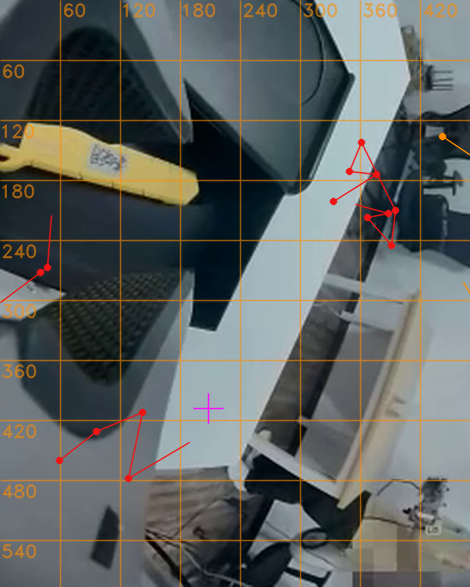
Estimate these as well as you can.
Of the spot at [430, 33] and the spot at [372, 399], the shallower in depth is the spot at [372, 399].
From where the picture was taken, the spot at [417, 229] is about six feet away.
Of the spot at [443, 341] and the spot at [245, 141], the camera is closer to the spot at [245, 141].
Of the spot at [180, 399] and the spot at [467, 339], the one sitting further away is the spot at [467, 339].
